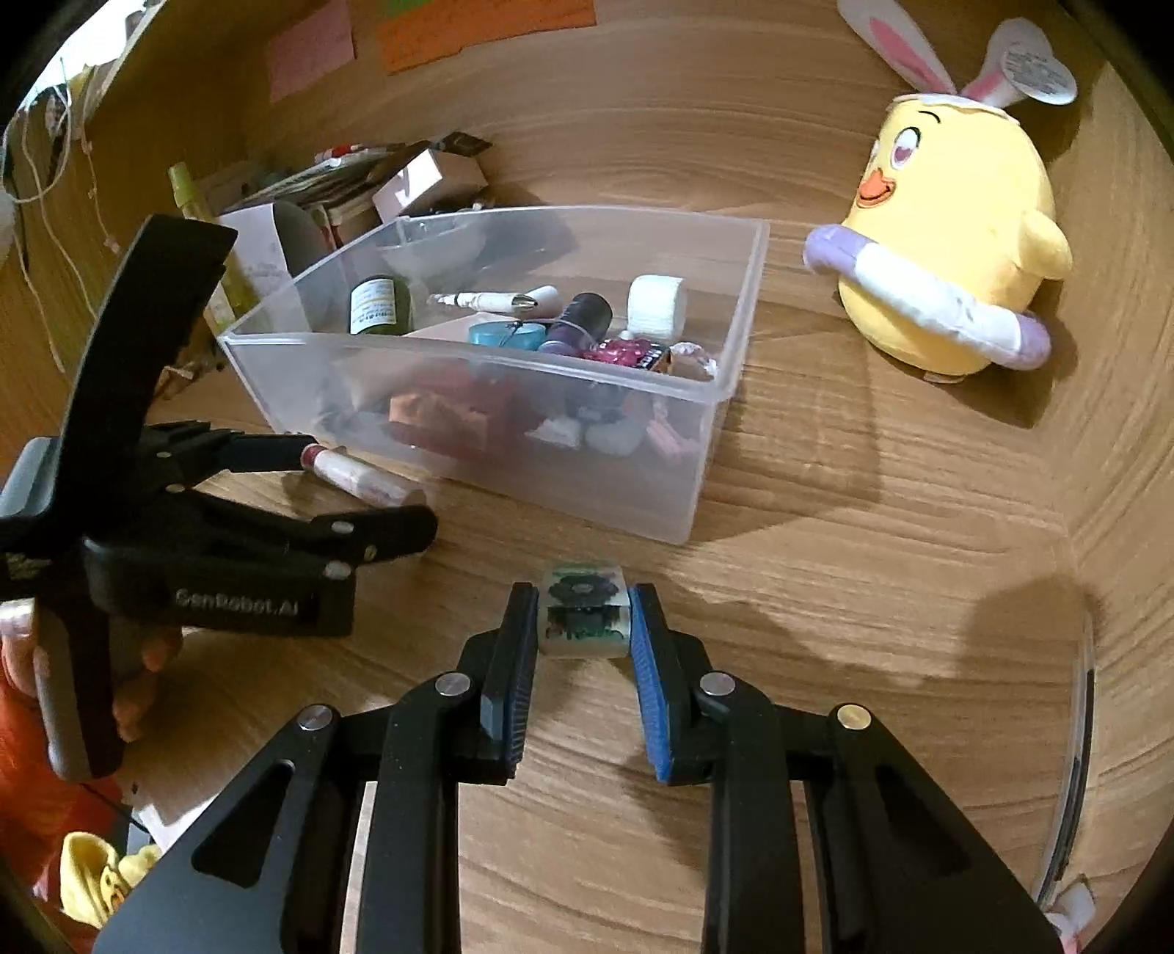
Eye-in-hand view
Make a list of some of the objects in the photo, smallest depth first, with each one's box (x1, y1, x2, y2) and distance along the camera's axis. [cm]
clear plastic bin: [221, 207, 769, 542]; 13.2 cm
white paper roll: [624, 274, 687, 345]; 21.7 cm
purple bottle: [538, 292, 613, 357]; 21.7 cm
white box: [373, 150, 487, 223]; 28.0 cm

